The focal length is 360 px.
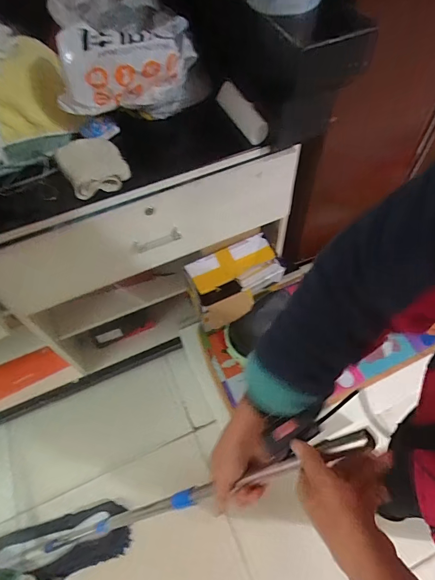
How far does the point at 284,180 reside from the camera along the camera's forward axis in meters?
0.846

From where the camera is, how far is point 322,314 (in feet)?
1.268

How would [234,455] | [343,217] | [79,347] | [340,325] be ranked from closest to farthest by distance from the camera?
1. [340,325]
2. [234,455]
3. [79,347]
4. [343,217]

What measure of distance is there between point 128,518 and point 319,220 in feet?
3.817

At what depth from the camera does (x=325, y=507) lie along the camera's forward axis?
32.4 cm

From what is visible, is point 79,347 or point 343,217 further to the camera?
point 343,217

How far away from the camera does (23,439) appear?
119.5 cm

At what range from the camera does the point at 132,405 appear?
4.200 ft

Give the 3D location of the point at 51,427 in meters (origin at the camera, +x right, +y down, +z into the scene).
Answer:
(-0.561, 0.465, 1.218)

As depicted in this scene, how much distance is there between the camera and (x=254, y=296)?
103.2cm

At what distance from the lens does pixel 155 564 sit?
3.469 feet

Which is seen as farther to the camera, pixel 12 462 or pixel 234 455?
pixel 12 462

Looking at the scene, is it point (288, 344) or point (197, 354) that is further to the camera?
point (197, 354)

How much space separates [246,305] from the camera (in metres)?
0.955

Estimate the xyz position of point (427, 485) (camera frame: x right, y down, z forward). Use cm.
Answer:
(24.6, 23.0, 42.1)

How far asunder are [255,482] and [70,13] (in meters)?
0.895

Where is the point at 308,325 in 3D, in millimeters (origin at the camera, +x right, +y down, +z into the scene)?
(101, 40, 398)

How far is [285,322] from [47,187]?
571 mm

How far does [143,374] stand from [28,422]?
0.407 m

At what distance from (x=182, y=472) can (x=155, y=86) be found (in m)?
1.116

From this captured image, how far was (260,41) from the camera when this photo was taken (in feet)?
2.391

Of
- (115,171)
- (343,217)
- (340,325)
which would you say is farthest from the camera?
(343,217)

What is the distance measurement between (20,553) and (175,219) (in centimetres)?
106.4
